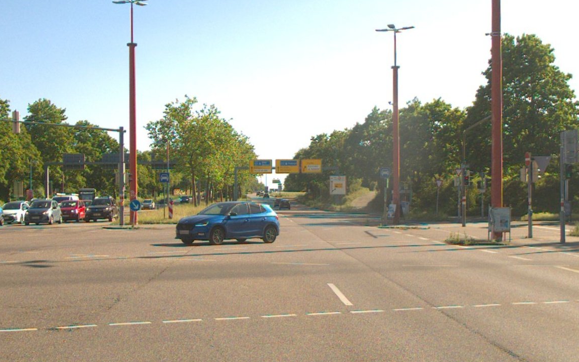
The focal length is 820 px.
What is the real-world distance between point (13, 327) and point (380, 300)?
5747 millimetres

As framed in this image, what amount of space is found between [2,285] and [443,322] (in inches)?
322

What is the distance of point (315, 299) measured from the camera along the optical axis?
12951mm

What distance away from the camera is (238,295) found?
13.4 m

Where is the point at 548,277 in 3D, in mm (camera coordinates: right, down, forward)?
(5278, 1880, 16820)

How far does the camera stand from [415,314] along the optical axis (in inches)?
450

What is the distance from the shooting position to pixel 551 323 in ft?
35.3

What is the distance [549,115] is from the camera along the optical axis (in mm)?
64020

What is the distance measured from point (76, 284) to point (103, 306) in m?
3.25

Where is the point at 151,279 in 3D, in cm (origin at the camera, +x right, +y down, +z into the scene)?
(-269, 184, 1586)

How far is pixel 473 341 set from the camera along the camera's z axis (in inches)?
367

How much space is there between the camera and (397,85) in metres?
55.5

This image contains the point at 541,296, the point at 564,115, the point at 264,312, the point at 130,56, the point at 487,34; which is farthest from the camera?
the point at 564,115

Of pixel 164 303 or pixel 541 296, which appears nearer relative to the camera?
pixel 164 303

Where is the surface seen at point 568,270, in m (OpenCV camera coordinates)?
(6.22, 1.91, 18.51)

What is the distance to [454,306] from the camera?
1239 cm

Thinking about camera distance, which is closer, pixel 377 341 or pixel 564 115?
pixel 377 341

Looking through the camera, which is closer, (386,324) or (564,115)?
(386,324)

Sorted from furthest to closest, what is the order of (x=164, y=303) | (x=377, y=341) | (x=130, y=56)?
1. (x=130, y=56)
2. (x=164, y=303)
3. (x=377, y=341)

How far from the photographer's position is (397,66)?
2187 inches

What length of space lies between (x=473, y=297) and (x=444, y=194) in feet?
216

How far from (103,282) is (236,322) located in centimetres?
526

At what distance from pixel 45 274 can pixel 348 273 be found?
6.33 m
